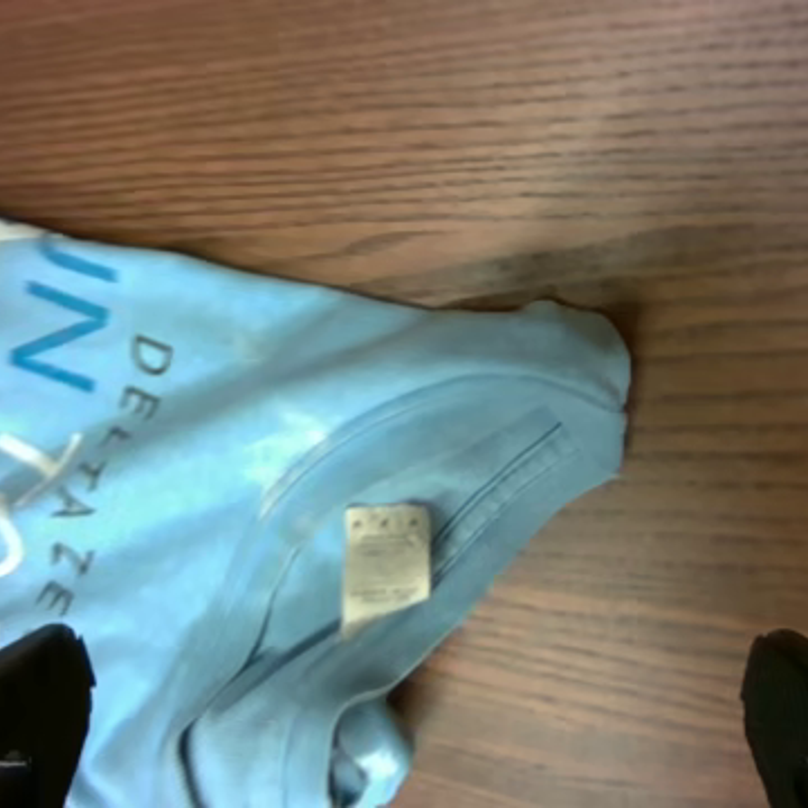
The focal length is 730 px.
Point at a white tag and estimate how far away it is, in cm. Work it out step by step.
Location: (389, 528)
Edges: (386, 506), (386, 613)
Size in the image = 613 - 506 = 107 px
True size ≈ 3.5 cm
Depth = focal length × true size / size in the image = 730 × 3.5 / 107 = 23.9 cm
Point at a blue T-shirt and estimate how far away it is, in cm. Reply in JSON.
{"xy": [176, 402], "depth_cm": 25.0}
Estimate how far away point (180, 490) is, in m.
0.250
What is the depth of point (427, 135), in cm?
21.6
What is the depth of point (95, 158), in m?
0.253
